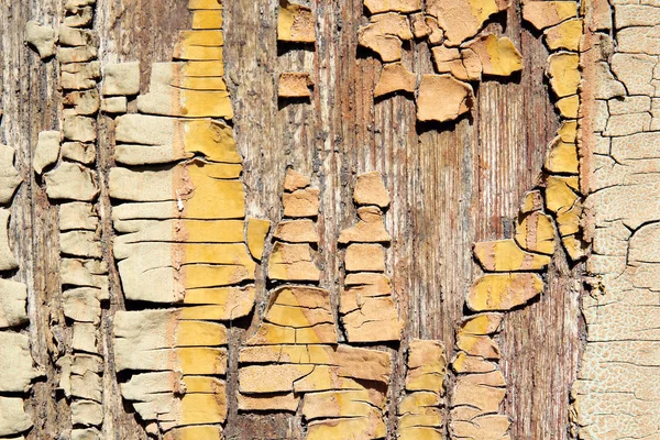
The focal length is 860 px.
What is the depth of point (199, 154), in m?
0.258
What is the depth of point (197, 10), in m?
0.258
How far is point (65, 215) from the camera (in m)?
0.263
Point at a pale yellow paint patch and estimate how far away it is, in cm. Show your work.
Position in the image: (503, 292)
Edges: (465, 298), (542, 283)
Size in the image = sqrt((542 - 465)^2 + (298 - 283)^2) = 78 px
True size ≈ 2.4 cm
Distance = focal length * true size / size in the image = 860 * 2.4 / 78 = 26.5 cm
